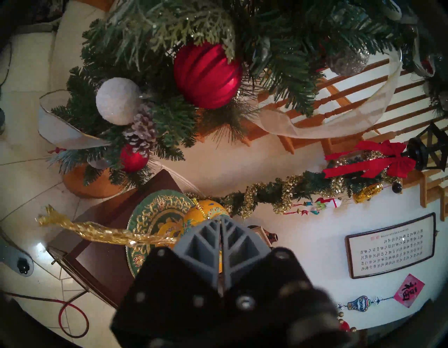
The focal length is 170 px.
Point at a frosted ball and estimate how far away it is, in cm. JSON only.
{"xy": [119, 102], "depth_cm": 21.3}
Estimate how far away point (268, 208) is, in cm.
130.9
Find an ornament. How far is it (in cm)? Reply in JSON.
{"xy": [140, 136], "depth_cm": 21.4}
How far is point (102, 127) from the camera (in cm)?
30.0
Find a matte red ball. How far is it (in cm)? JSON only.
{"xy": [207, 81], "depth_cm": 16.2}
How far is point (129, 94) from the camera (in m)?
0.217
